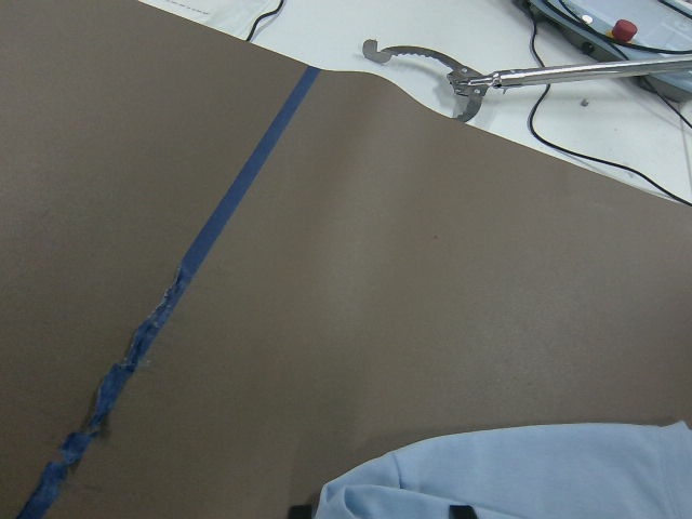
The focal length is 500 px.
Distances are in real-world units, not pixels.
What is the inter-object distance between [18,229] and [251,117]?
0.504ft

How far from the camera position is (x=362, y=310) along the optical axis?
27.0cm

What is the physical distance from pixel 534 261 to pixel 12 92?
1.110ft

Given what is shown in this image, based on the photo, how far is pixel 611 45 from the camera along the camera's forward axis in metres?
0.657

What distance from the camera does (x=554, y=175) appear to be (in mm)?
366

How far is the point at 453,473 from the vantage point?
0.230 metres

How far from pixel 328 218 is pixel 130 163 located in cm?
12.0

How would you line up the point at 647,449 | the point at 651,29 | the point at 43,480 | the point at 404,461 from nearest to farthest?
the point at 43,480
the point at 404,461
the point at 647,449
the point at 651,29

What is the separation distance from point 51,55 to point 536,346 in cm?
35.5

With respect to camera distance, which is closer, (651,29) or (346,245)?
(346,245)

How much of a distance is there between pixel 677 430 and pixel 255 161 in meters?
0.283

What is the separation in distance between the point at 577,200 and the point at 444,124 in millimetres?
109

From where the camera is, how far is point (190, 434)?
8.57 inches

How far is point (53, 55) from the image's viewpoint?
0.330 metres

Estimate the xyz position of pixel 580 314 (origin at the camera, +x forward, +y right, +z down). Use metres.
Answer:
(0.299, 0.139, 0.031)

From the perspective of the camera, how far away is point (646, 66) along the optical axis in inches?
24.31

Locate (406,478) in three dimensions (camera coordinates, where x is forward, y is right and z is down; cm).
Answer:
(22.4, 2.6, 9.6)

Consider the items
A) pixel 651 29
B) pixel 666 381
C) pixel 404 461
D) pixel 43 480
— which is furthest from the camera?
pixel 651 29

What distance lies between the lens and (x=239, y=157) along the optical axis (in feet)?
1.028

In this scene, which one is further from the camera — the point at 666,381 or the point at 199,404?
the point at 666,381

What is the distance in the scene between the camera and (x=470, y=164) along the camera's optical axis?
13.92 inches

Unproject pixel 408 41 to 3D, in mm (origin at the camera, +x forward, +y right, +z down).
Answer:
(619, 76, -272)
